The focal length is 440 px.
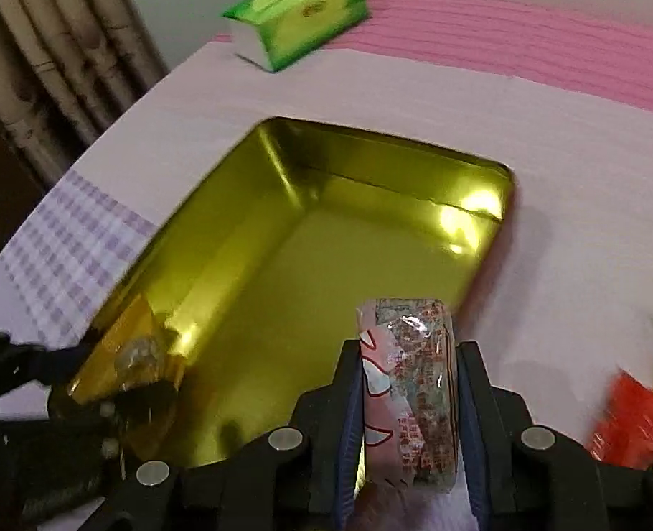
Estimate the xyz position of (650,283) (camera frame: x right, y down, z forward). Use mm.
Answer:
(165, 12, 184)

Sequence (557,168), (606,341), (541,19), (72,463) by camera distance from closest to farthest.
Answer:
(72,463), (606,341), (557,168), (541,19)

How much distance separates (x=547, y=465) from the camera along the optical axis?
0.067 metres

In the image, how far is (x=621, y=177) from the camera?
0.737 ft

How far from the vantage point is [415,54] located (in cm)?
36.3

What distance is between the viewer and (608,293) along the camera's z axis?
19.0cm

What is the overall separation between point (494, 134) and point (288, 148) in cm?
14.2

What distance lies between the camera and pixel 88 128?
0.915m

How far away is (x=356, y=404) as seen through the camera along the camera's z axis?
0.326 ft

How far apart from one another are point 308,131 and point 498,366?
0.176 meters

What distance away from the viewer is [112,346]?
21.7 centimetres

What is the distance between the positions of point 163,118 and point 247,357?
315 millimetres

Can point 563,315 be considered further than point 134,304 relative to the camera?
No

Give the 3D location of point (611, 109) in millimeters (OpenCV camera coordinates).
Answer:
(202, -113, 256)

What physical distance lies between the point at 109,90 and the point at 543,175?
1026 mm

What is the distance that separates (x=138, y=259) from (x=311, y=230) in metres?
0.108

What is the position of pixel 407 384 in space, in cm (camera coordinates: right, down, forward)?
(1.9, 2.8, 10.2)

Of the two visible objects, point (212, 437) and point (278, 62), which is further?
point (278, 62)

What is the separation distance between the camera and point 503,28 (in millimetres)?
351

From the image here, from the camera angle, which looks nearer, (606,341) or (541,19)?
(606,341)

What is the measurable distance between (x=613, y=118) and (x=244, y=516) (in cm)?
31.8

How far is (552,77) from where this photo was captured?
0.293m

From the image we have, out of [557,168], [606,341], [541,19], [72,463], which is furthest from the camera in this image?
[541,19]
